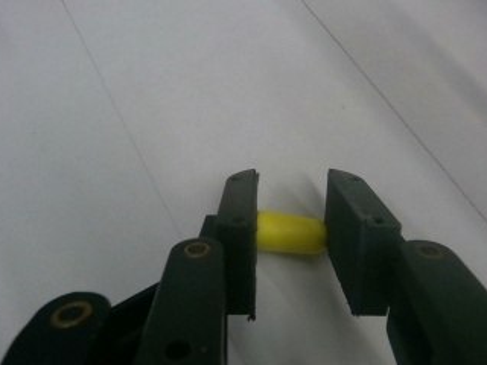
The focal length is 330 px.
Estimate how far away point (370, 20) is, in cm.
14.3
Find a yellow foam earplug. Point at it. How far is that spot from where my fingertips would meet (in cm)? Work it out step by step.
Where the fingertips would meet: at (288, 201), depth ≈ 11.2 cm
Yellow foam earplug: at (288, 233), depth ≈ 10.0 cm
Ahead = object depth - fingertip depth = 10.0 - 11.2 = -1.2 cm
Right of the fingertips ≈ -0.1 cm
Down from the fingertips ≈ 0.9 cm
Total distance = √(ahead² + right² + down²) = √((-1.2)² + (-0.1)² + 0.9²) = 1.5 cm
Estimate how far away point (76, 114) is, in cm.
12.8
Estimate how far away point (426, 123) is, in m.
0.126
